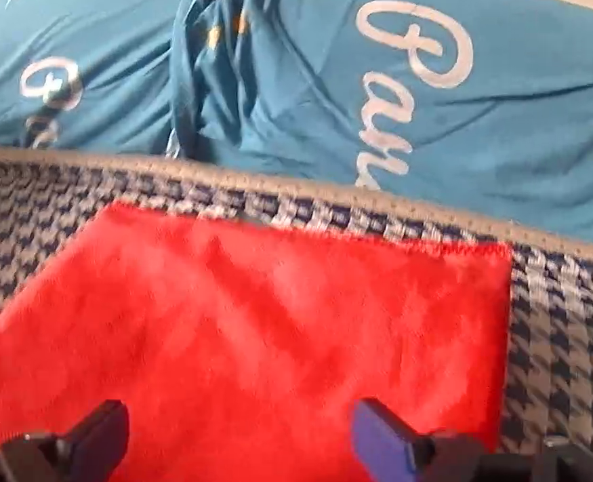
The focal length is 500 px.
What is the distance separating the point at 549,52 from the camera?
297 millimetres

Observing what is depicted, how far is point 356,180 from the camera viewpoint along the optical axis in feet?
1.183

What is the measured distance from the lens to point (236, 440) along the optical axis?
0.186 m

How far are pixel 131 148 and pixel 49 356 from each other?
0.237m

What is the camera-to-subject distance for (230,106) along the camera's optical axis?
37.3 centimetres

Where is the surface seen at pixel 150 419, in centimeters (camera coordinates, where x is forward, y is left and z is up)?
(19.1, 5.9, -7.3)

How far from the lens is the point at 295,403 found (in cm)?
19.9

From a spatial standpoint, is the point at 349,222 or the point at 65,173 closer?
the point at 349,222

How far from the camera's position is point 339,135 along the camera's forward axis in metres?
0.355

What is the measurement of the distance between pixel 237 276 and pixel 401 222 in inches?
5.39

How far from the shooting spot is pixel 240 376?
207 millimetres

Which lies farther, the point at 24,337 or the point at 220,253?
the point at 220,253

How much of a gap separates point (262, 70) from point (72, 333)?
0.768 feet

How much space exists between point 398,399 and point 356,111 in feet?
0.712

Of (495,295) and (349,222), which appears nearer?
(495,295)

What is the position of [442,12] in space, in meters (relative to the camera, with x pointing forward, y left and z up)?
(0.315, -0.103, 0.159)

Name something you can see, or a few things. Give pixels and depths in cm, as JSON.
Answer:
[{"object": "red shopping bag", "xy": [263, 320], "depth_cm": 22.6}]

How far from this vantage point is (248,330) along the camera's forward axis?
8.75 inches
